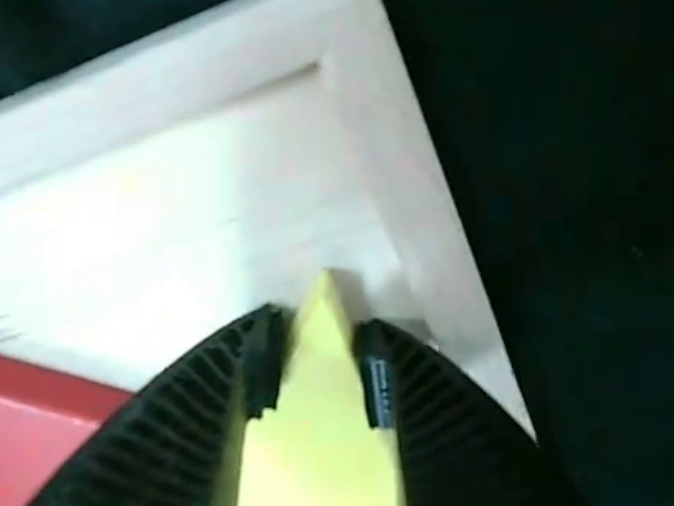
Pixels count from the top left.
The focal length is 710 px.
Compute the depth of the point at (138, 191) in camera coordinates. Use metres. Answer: 0.108 m
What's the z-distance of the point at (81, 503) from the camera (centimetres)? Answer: 8.6 cm
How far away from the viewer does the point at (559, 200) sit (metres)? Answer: 0.108 m
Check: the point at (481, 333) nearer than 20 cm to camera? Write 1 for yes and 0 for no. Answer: 1
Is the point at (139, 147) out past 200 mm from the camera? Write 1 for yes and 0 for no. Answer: 0
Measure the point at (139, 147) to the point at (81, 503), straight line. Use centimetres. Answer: 4.8 cm
